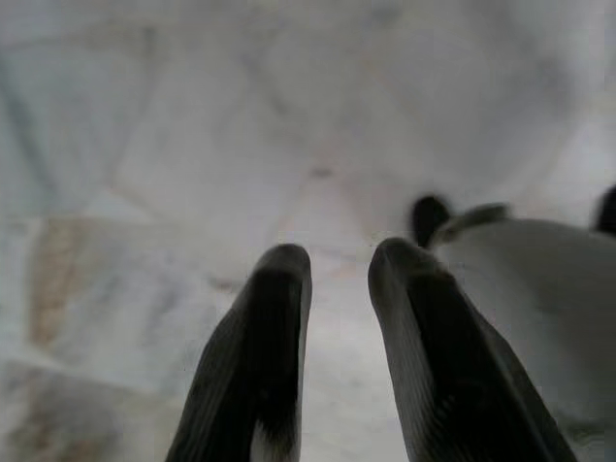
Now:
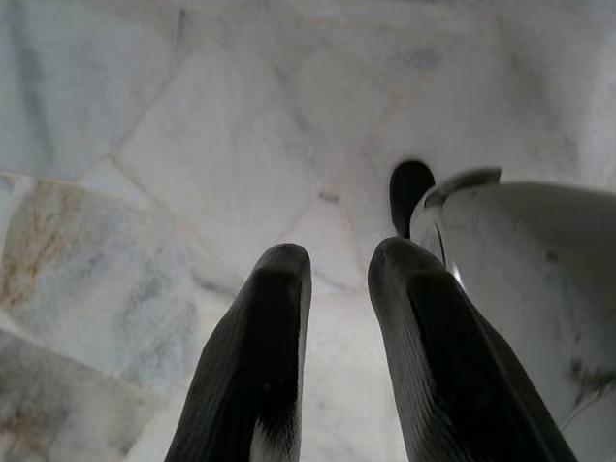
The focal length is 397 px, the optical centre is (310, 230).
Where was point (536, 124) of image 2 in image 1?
[511, 54]
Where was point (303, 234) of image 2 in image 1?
[302, 216]
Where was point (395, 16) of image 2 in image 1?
out of view
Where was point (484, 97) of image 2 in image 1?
[452, 39]
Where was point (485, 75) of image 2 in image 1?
[448, 17]
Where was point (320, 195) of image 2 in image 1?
[311, 173]
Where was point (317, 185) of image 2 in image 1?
[306, 164]
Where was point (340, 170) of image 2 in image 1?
[325, 144]
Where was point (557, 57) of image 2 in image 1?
out of view
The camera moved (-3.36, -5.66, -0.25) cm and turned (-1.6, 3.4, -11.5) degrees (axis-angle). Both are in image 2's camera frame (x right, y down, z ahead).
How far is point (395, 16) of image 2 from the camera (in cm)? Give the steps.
Same point in image 1: out of view, so can't triangulate
Depth ~ 61.1 cm
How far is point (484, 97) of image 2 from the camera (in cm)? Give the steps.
Same point in image 1: (452, 39)
Lens distortion: small
Corrected for the turn = (452, 39) rotated by (1.6, -3.4, 11.5) degrees = (463, 59)
Shift in y = 59 - 97 = -38 px
Pixels from centre = 59 - 230 = -171 px
Depth = (focal length * move down - pixels from centre * move ahead) / shift = (397 * (-5.66) - (-171) * (-0.25)) / (-38) = (-2247.02 - 42.75) / (-38) = -2289.77 / (-38) = 60.3 cm
